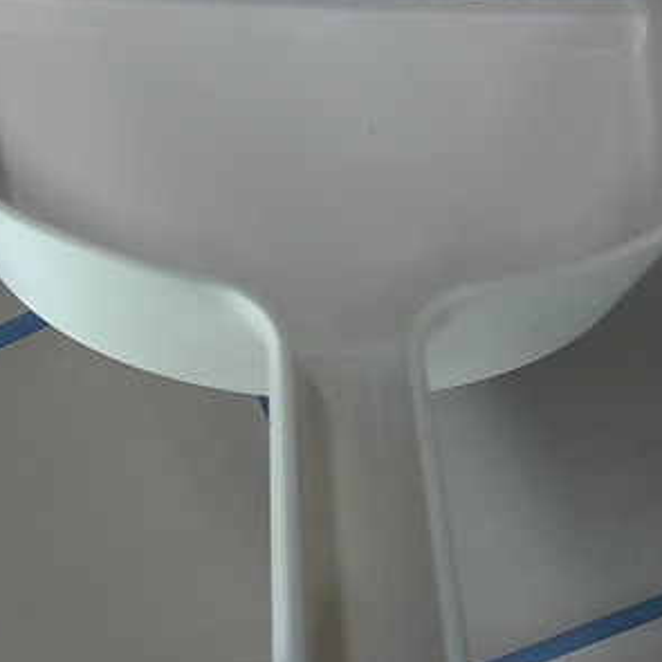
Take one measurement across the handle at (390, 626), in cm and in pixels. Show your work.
Real span ≈ 2.7 cm
Edges: (274, 633), (460, 622)
Apparent span = √((460 - 274)² + (633 - 622)²) = 186 px
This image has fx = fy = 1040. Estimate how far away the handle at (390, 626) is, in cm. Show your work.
Distance = focal length · real span / apparent span = 1040 · 2.7 / 186 = 15.1 cm
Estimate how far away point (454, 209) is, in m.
0.257
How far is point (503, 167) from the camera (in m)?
0.261
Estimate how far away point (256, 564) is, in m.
0.491
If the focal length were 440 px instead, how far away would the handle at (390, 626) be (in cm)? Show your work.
Distance = focal length · real span / apparent span = 440 · 2.7 / 186 = 6.4 cm
